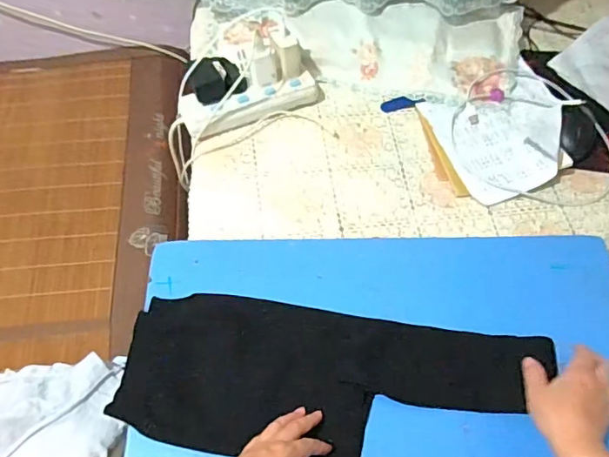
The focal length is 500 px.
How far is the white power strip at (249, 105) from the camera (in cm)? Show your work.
Edges: (180, 119), (321, 91)
Physical size: about 22.0 cm
Apparent size = sqrt((321 - 180)^2 + (119 - 91)^2) = 144 px
Distance from the camera = focal length * physical size / apparent size = 500 * 22.0 / 144 = 76.4 cm
